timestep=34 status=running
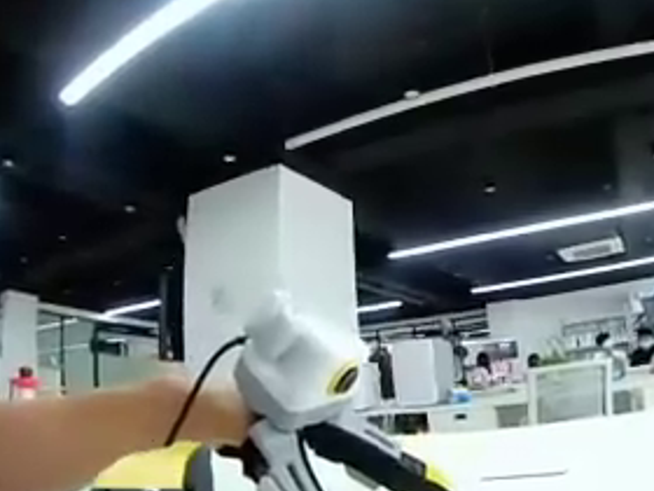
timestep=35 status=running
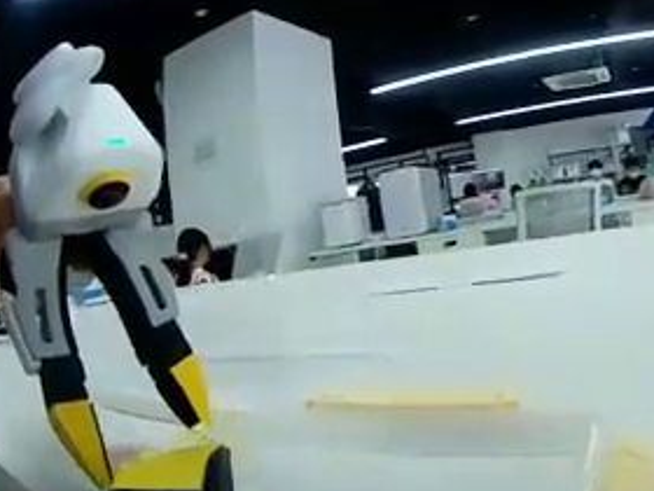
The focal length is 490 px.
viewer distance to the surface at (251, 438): 0.26 m
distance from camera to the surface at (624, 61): 4.19 m
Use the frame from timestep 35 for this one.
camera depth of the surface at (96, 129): 0.20 m
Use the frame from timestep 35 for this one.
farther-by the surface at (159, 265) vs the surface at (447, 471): 0.09 m
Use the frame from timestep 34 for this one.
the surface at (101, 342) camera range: 5.42 m
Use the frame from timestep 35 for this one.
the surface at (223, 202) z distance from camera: 3.53 m
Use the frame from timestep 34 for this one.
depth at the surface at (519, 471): 0.62 m
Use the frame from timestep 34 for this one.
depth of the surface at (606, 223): 4.31 m
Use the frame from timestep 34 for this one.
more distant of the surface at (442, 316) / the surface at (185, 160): The surface at (442, 316)
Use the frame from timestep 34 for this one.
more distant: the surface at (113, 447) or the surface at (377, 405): The surface at (377, 405)
